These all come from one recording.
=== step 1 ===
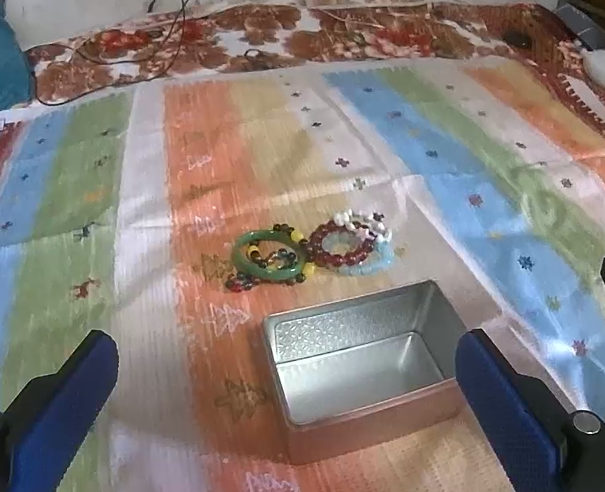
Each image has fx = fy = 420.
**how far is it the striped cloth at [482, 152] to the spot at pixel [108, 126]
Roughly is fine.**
0.60 m.

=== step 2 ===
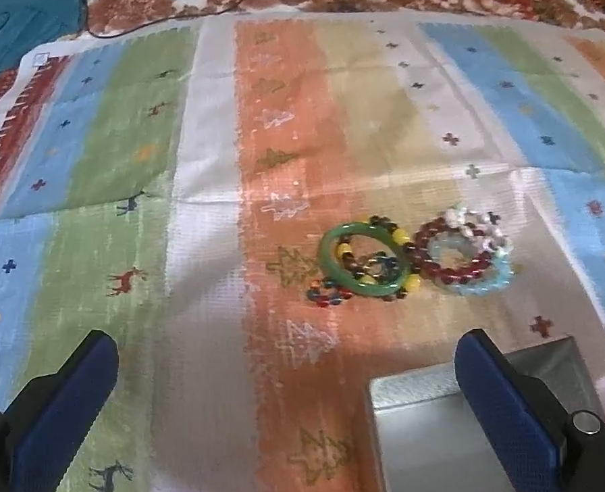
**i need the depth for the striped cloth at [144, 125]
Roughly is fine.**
0.44 m.

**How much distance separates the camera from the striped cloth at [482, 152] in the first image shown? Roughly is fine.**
0.58 m.

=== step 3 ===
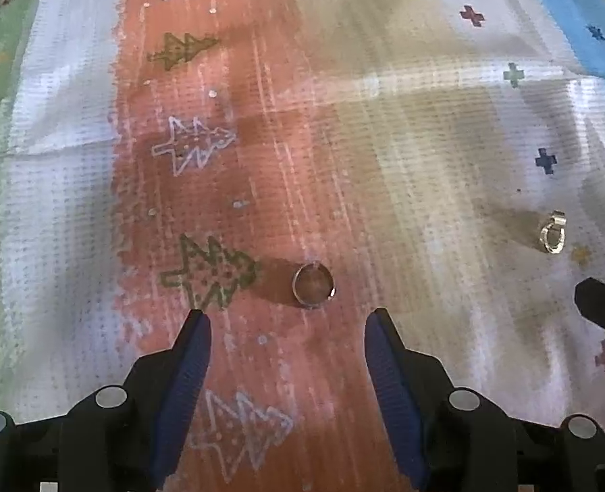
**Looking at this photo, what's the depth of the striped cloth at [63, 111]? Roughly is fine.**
0.19 m.

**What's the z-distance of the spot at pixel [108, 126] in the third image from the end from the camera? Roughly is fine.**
0.61 m.

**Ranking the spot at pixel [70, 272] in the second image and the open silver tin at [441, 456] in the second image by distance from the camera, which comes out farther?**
The spot at pixel [70, 272] in the second image.

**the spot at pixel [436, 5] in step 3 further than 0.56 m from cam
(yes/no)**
No.

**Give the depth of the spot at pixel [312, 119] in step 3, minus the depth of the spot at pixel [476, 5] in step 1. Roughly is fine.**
-0.85 m.

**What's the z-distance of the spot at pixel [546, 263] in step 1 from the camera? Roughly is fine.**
0.41 m.

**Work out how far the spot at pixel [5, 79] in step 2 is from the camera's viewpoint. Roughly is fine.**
0.55 m.

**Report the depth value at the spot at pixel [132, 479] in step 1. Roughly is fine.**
0.24 m.

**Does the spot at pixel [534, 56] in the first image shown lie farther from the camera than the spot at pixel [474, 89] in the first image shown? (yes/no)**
Yes.

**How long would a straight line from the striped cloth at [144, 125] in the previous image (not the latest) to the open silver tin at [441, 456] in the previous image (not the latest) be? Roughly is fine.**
0.44 m.

